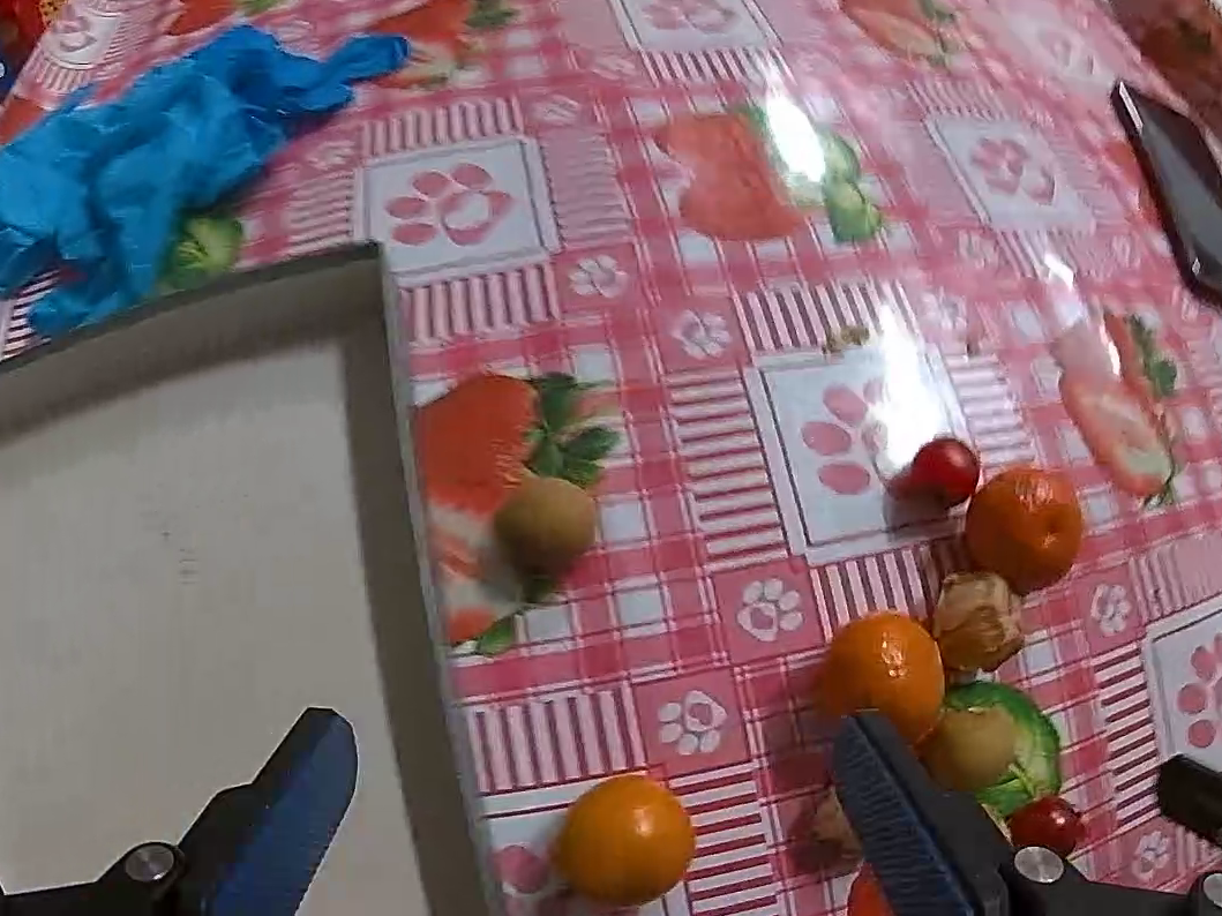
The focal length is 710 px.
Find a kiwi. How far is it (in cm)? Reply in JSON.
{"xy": [547, 525], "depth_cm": 19.4}
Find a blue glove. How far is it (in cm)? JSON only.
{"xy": [149, 165], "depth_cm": 21.9}
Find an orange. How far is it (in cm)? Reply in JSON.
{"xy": [628, 836], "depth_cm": 16.2}
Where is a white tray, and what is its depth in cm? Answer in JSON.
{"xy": [126, 546], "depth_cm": 20.7}
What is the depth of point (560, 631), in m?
0.206
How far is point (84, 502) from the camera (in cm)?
21.1
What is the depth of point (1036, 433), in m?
0.225
